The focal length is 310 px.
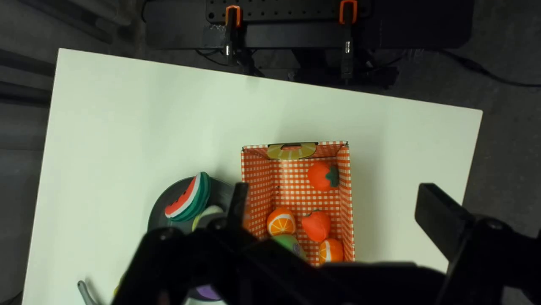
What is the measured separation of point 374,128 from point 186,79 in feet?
1.320

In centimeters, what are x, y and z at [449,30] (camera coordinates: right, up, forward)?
(29.5, 20.4, 51.7)

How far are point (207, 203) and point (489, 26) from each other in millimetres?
1299

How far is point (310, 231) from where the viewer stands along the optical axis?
55.2 cm

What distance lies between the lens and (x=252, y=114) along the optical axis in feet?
2.088

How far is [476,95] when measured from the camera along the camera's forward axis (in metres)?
1.241

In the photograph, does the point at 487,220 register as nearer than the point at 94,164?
Yes

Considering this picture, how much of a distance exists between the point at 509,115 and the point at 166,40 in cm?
128.4

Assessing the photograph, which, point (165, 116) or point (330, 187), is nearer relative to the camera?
point (330, 187)

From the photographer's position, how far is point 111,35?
1.602m

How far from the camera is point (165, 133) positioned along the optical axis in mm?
685

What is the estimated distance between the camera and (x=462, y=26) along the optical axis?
51.1 centimetres

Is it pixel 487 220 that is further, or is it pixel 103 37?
pixel 103 37

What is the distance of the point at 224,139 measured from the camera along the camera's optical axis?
2.141 feet

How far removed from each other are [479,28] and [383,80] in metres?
0.403

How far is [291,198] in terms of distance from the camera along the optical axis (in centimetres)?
60.8

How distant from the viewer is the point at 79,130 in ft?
2.422

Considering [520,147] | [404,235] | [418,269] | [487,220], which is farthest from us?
[520,147]

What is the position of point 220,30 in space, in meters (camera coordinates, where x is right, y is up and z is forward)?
(-0.100, 0.240, 0.608)

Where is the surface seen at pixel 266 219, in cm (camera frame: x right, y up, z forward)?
(-0.9, -12.6, 59.1)

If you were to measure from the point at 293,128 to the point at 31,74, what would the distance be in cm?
123.5

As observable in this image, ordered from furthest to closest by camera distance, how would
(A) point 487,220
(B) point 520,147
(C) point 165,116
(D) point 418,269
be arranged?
(B) point 520,147 > (C) point 165,116 > (A) point 487,220 > (D) point 418,269

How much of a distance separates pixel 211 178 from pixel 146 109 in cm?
22.9
